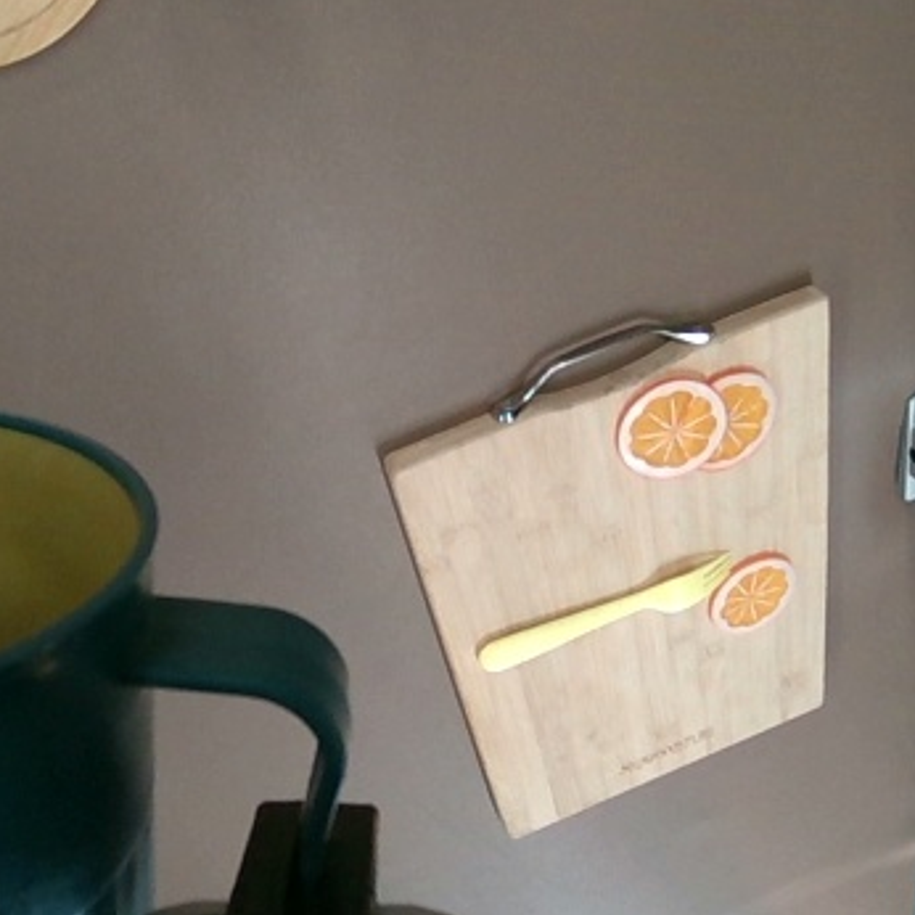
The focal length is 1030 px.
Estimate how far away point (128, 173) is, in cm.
39.8
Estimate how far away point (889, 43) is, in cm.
45.8
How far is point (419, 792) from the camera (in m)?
0.67
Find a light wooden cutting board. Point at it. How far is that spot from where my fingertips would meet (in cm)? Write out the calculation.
Where the fingertips would meet: pixel (313, 901), depth: about 16.4 cm
Light wooden cutting board: pixel (524, 517), depth: about 53.5 cm
Forward = object depth - fingertip depth = 53.5 - 16.4 = 37.1 cm
Right of the fingertips: about 8.7 cm
Down from the fingertips: about -6.1 cm
Total distance = sqrt(forward^2 + right^2 + down^2) = sqrt(37.1^2 + 8.7^2 + (-6.1)^2) = 38.6 cm
